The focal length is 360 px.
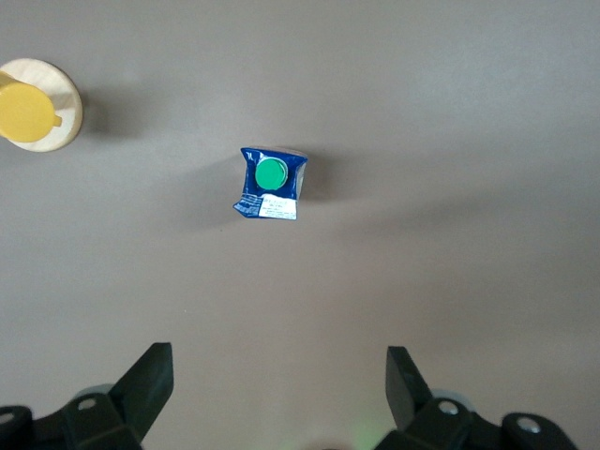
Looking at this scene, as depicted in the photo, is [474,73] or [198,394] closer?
[474,73]

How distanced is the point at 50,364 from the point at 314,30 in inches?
27.73

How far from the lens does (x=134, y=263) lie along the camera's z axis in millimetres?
594

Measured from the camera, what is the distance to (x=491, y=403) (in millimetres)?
660

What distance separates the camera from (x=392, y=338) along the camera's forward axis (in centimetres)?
63.0

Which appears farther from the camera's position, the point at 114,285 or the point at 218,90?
the point at 114,285

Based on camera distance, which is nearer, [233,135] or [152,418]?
[152,418]

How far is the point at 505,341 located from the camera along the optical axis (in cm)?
63.5

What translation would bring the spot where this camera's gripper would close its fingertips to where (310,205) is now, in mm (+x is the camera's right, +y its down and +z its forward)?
(23, -99, 414)

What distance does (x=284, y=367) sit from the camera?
637 millimetres

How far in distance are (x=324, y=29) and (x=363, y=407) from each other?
633 mm

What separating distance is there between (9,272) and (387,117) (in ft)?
2.161

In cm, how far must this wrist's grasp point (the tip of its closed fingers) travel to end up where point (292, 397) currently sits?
54.2

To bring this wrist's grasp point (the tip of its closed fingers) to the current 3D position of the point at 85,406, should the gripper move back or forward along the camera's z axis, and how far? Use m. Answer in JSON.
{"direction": "back", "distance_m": 0.061}

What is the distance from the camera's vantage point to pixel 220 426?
25.98 inches

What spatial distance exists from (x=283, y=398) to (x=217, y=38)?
0.602m

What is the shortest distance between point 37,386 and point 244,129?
1.903ft

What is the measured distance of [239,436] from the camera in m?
0.665

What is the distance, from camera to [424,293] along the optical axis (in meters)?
0.613

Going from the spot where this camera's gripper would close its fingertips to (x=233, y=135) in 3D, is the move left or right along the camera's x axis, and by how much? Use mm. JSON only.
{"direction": "left", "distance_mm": 95}

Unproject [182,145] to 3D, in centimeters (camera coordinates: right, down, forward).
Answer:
(-18.5, -12.8, 55.6)

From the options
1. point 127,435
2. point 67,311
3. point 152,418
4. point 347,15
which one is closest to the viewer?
point 127,435

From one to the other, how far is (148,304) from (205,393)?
0.191 metres

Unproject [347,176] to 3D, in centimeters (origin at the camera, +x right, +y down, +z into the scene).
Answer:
(7.0, -8.2, 57.0)

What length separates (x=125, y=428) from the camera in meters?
0.087

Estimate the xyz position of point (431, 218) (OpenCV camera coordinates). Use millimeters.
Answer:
(208, -16, 586)

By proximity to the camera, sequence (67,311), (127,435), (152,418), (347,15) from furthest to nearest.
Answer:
(67,311) > (347,15) > (152,418) > (127,435)
